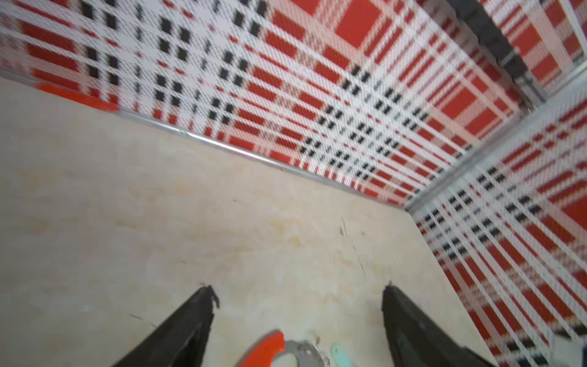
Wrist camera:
The depth of the point at 460,141 is 63.6 cm.
Relative to the camera, the point at 129,24 sits at a depth of 36.3 cm.
The distance between the lens and the point at 305,225 is 46.1 cm.
In this photo, of the point at 502,334 and the point at 390,307, the one closer to the camera is the point at 390,307.
Of the point at 100,15 and the point at 420,210, the camera is farther from the point at 420,210.
